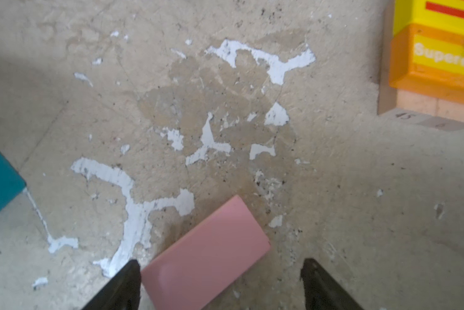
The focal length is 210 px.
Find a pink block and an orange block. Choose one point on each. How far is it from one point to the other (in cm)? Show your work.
Pink block: at (191, 272), depth ≈ 10.1 cm
Orange block: at (454, 67), depth ≈ 10.8 cm
Offset in the image plane ≈ 16.4 cm
Depth offset = 10.8 − 10.1 = 0.7 cm
Straight-line distance = √(offset in the image plane² + depth offset²) = √(16.4² + 0.7²) = 16.4 cm
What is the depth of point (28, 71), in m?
0.125
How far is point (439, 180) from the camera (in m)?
0.129
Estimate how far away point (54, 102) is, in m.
0.124
